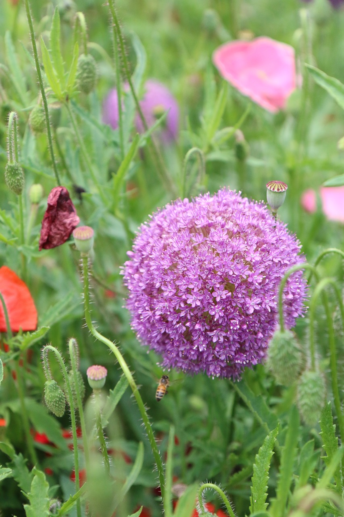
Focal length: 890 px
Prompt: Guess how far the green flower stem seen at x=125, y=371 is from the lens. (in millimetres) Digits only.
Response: 422

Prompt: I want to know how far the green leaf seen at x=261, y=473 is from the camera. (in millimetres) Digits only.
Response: 410

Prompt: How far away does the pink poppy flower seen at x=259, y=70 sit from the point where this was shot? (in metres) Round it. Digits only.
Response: 0.77

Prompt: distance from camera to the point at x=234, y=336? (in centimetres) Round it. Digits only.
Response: 44

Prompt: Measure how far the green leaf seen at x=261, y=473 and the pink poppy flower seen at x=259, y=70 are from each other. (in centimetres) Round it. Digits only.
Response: 45

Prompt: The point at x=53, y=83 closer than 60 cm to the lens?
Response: Yes

